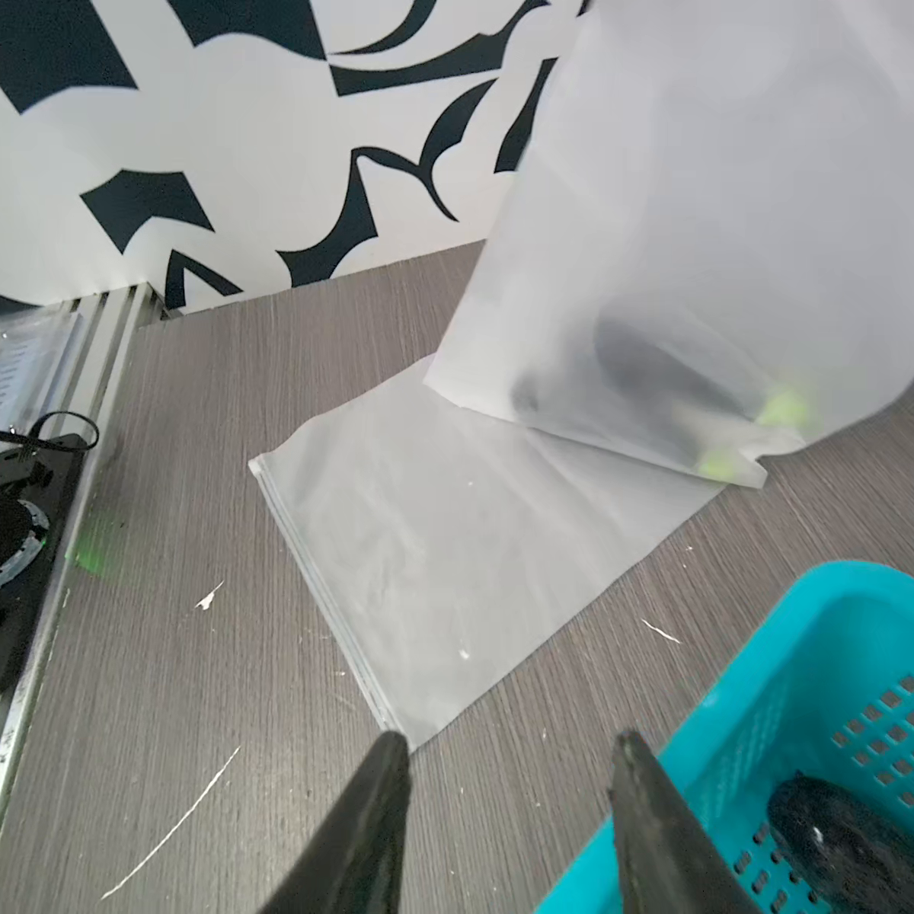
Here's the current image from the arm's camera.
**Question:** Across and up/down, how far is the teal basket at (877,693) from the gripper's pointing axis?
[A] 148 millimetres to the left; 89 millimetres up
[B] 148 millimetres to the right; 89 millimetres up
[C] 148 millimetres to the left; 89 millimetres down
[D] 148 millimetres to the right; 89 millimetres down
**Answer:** D

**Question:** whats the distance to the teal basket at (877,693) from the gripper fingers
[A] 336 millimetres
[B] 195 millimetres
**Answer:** B

